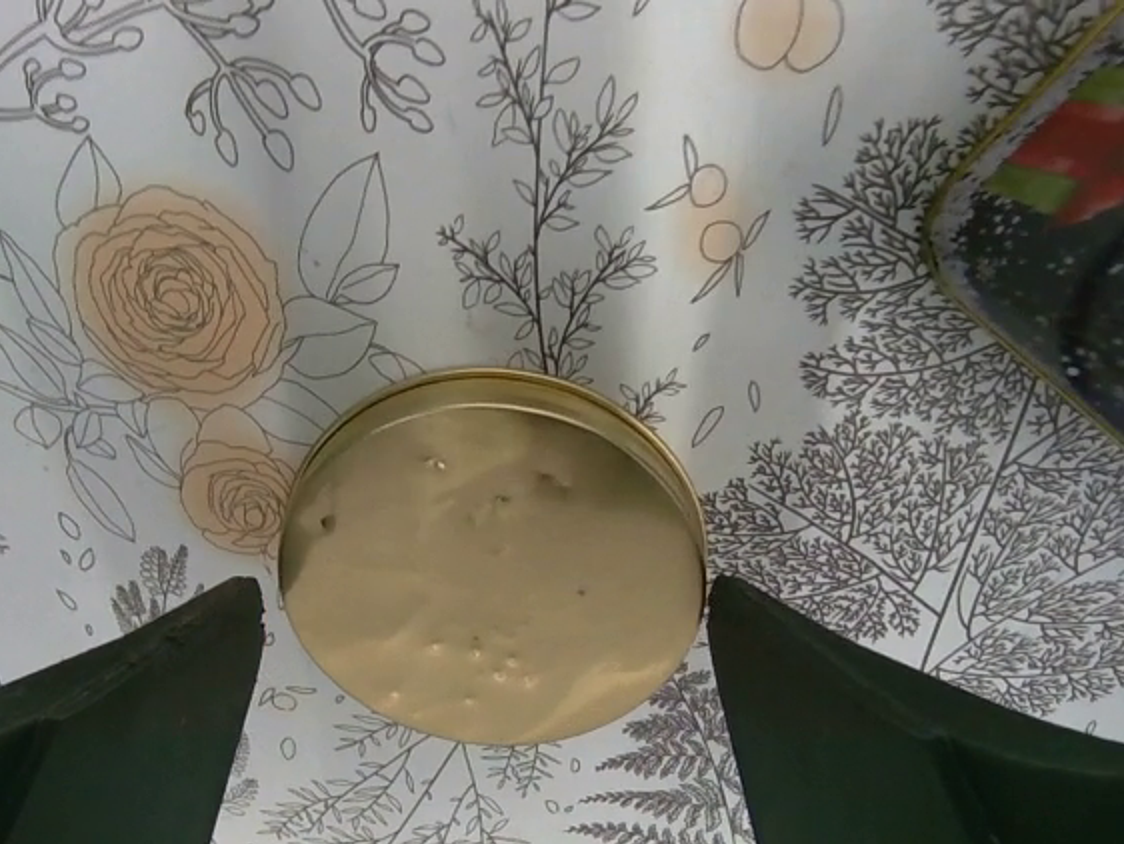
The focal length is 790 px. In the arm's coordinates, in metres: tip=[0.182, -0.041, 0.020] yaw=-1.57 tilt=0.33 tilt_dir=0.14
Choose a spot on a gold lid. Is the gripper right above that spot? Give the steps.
Gold lid: at (495, 545)
Where the gripper would land: (485, 588)
Error right in the picture ≈ 0.002 m
Error up in the picture ≈ 0.011 m
Picture right, in the arm's axes = (cos(yaw), sin(yaw)) = (cos(-1.57), sin(-1.57)) = (0.001, -1.000)
Picture up, in the arm's axes = (-sin(yaw), cos(yaw)) = (1.000, 0.001)
Move = error right · picture right + error up · picture up = 0.002 · (0.001, -1.000) + 0.011 · (1.000, 0.001) = (0.011, -0.002) m
Goal = tip + move = (0.182, -0.041) + (0.011, -0.002) = (0.193, -0.043) m
Length of the move = √(0.011² + (-0.002)²) = 0.011 m
Lined up (within 0.02 m)? 0.011 < 0.02, so yes
